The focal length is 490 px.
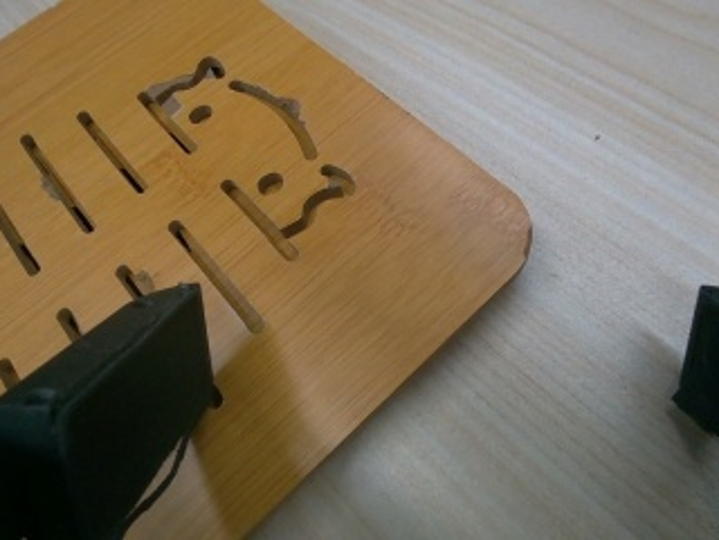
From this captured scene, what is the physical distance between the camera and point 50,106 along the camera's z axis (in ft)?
0.412

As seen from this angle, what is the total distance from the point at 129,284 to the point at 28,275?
0.022 meters

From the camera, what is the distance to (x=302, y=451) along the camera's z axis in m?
0.085

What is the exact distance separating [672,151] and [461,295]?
6.8cm

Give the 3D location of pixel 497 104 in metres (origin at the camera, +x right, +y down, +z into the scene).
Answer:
(0.036, -0.043, 0.125)

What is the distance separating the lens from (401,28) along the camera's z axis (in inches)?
5.62

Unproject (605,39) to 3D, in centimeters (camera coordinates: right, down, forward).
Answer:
(6.7, -6.3, 12.7)

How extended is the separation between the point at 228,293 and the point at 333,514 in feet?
0.154

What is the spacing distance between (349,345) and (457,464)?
0.104 ft

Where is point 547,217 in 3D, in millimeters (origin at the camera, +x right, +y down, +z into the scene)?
(44, -12, 110)

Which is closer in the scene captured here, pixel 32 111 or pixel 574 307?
pixel 574 307

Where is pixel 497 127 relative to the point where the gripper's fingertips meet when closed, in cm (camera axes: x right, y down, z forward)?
(1.7, -4.5, 1.1)

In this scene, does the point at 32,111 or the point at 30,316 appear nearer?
the point at 30,316

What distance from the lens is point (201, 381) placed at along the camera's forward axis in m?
0.083

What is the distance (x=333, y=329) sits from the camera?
0.091 m

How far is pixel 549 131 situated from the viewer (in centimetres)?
11.9

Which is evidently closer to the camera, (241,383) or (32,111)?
(241,383)

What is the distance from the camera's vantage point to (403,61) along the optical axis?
137mm

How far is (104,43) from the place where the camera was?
0.133m

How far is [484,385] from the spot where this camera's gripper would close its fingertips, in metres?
0.021

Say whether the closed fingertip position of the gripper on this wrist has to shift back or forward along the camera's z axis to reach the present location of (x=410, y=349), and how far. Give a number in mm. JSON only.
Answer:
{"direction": "back", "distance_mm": 23}

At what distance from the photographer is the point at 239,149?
109 mm

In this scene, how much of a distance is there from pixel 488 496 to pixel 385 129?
7.7cm

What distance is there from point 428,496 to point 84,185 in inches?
3.88

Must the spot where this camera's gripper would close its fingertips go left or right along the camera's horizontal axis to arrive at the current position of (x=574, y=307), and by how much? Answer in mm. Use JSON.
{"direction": "right", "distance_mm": 27}
